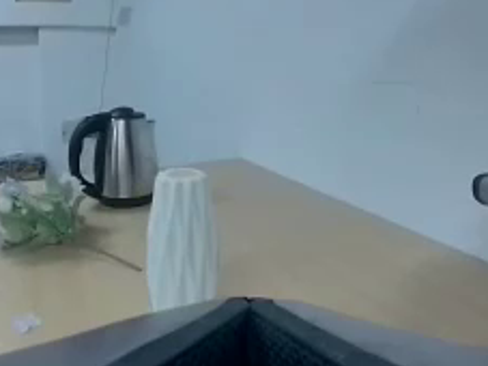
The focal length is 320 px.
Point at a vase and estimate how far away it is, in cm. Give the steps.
Location: (181, 237)
Endpoints: (147, 240), (216, 240)
Span in the image = 216 - 147 = 69 px
True span ≈ 6.2 cm
Distance = focal length * true span / span in the image = 320 * 6.2 / 69 = 28.8 cm
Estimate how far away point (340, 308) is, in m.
0.399
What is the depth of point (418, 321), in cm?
36.3
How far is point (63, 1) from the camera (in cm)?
232.2
